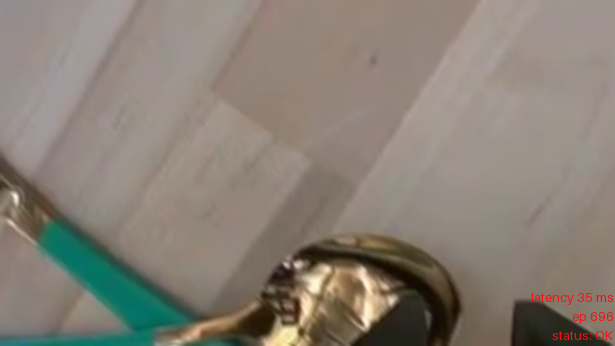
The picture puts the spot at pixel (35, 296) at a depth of 18.2 cm.
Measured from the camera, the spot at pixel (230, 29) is 17.5 cm away.
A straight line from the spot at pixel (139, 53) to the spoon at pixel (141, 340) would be 7.6 cm long.
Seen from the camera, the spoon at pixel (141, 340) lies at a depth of 16.8 cm.
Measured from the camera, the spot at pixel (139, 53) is 18.3 cm away.
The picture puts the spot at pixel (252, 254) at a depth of 16.4 cm.
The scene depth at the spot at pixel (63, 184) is 18.5 cm.
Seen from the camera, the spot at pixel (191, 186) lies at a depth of 17.2 cm.
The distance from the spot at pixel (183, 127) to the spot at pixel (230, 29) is 2.8 cm.
